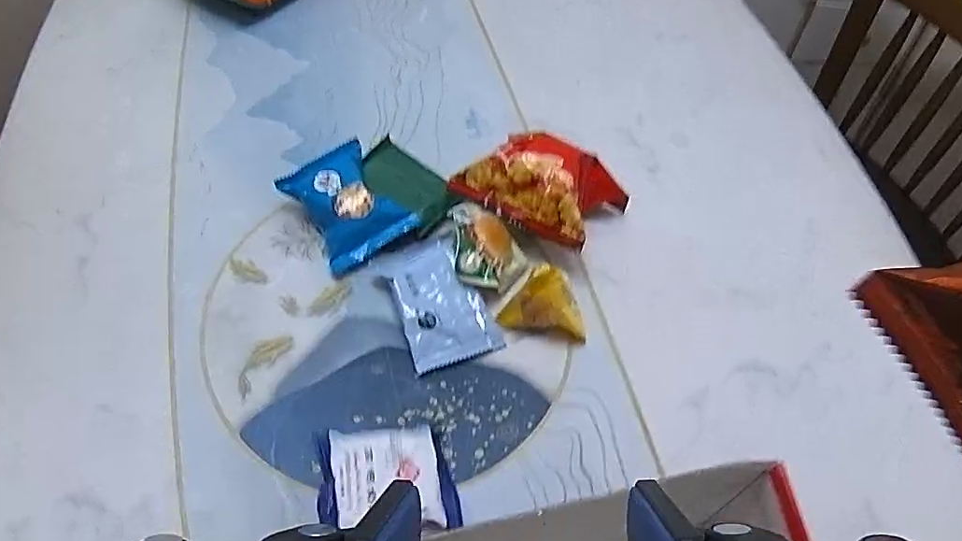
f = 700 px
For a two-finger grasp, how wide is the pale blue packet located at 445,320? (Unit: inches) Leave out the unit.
1.9

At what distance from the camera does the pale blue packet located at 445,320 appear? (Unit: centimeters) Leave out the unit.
44.3

